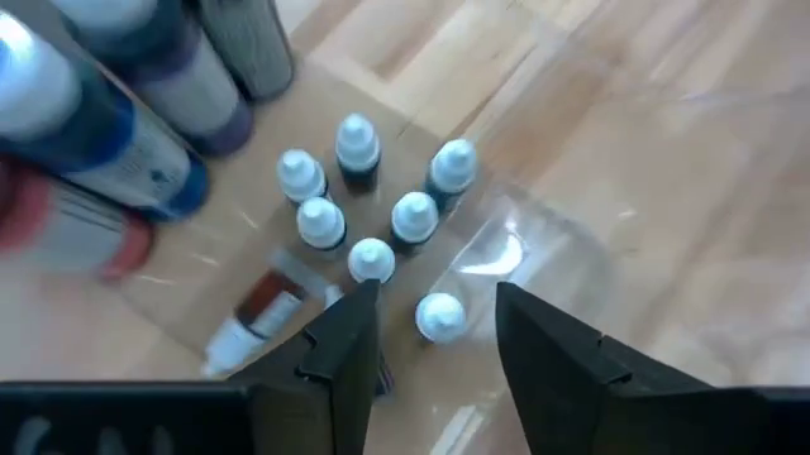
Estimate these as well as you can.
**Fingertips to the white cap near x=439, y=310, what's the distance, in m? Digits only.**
0.031

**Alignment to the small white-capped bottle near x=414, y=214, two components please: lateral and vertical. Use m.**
left by 0.008 and up by 0.011

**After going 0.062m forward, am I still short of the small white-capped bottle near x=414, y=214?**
nope

